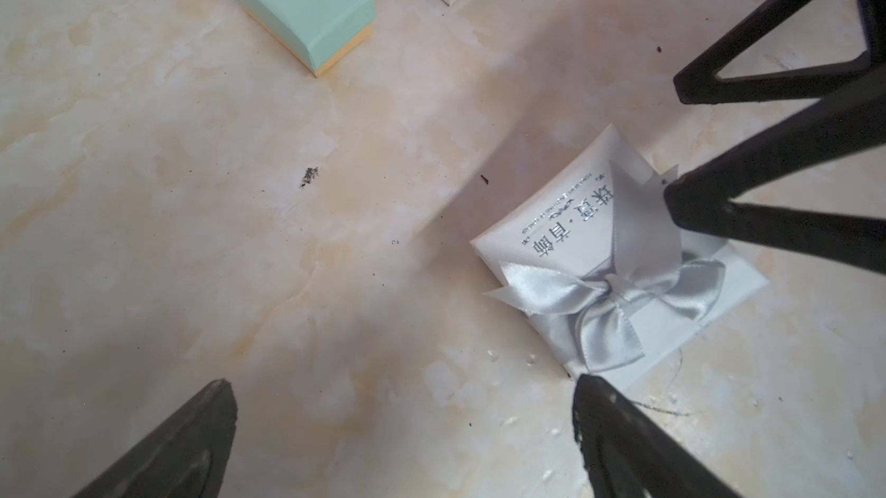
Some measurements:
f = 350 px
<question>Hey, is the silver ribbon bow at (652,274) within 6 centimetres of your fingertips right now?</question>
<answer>no</answer>
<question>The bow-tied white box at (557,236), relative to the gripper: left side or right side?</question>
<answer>right</answer>
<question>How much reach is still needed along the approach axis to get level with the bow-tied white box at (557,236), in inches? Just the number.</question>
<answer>2.2</answer>
